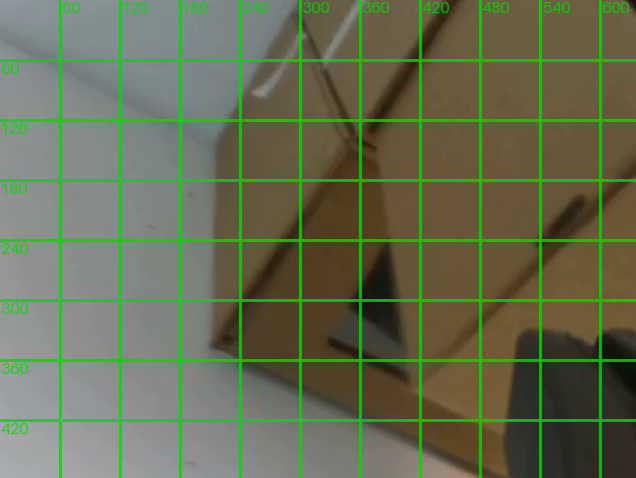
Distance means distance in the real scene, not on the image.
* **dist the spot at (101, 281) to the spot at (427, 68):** 0.180 m
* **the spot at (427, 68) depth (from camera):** 0.359 m
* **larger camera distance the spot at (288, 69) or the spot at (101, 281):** the spot at (288, 69)
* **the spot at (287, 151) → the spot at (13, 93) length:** 0.203 m
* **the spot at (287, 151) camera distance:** 0.424 m
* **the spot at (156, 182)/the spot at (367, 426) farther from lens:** the spot at (156, 182)
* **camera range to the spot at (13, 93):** 0.517 m
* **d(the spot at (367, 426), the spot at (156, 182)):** 0.205 m
